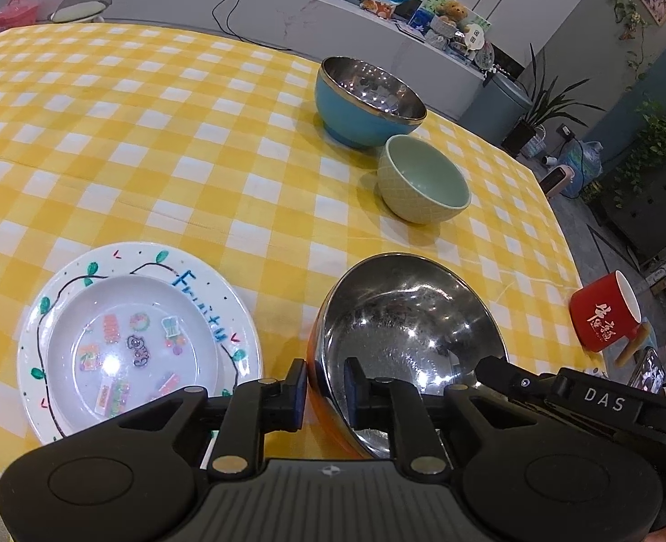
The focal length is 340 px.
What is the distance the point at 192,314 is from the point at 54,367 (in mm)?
88

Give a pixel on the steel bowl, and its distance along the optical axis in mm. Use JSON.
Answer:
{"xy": [410, 327], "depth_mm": 199}

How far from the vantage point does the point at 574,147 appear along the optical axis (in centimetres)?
173.8

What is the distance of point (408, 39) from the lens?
4.224ft

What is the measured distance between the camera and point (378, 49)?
1.34 metres

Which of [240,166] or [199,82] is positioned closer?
[240,166]

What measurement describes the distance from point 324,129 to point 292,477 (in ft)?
1.18

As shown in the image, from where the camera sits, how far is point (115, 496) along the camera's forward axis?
41mm

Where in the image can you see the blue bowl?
(368,104)

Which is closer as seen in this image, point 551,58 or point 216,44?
point 216,44

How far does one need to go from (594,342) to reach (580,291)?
0.07 meters

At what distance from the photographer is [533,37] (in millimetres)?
1308

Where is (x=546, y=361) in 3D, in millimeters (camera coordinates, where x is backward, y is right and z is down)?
(-310, 236, 97)

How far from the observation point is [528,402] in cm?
14.4

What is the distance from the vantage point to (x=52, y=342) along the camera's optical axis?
0.13 metres

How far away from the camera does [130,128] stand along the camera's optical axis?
25.1 centimetres

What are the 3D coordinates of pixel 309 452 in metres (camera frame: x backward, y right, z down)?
(-0.176, -0.013, 0.105)

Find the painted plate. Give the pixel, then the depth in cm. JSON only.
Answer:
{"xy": [138, 341], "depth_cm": 15.8}

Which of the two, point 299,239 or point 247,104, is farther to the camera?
point 247,104

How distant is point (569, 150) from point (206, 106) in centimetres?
235.7
